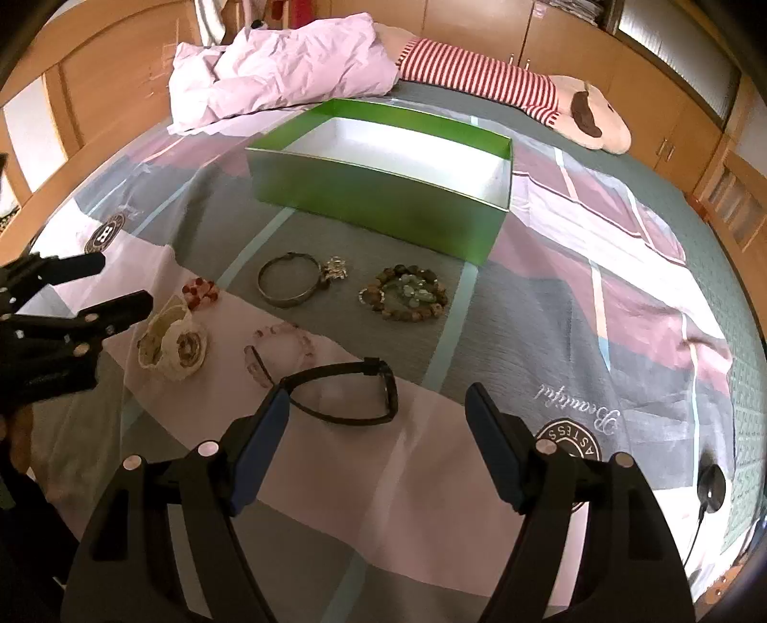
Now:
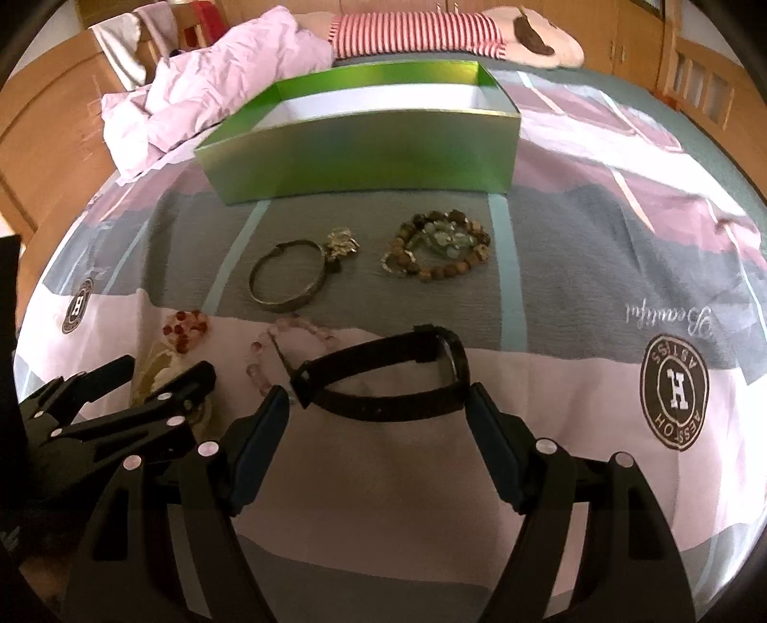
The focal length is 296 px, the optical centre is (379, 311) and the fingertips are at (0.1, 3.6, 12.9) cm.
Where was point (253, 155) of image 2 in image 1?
[292, 171]
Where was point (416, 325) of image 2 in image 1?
[367, 356]
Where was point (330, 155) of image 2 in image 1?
[350, 193]
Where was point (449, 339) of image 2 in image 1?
[387, 373]
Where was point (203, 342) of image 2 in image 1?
[211, 307]
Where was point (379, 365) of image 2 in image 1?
[336, 374]
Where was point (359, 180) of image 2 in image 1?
[367, 220]
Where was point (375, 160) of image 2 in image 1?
[384, 210]
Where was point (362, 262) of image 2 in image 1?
[346, 288]
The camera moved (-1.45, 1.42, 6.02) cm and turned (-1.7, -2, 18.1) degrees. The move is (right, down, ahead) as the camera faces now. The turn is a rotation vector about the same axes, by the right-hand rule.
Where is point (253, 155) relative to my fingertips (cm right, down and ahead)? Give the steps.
Match in image 1: (292, 171)
Lens distortion: too large to triangulate
Depth by eye: about 20.3 cm
Right of the camera: about -10.4 cm
Down from the camera: about -12.9 cm
Offset = (right, down, depth) - fingertips = (-10.4, -12.9, 20.3) - (0.1, 3.6, 12.9) = (-10.5, -16.5, 7.4) cm
Between the fingers? no
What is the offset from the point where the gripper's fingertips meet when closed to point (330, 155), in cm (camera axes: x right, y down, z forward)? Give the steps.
Match in image 1: (350, 193)
Lens distortion: too large to triangulate
Depth by eye: about 20.2 cm
Right of the camera: about -3.8 cm
Down from the camera: about -12.0 cm
Offset = (right, down, depth) - fingertips = (-3.8, -12.0, 20.2) - (0.1, 3.6, 12.9) = (-3.9, -15.6, 7.3) cm
Between the fingers? no
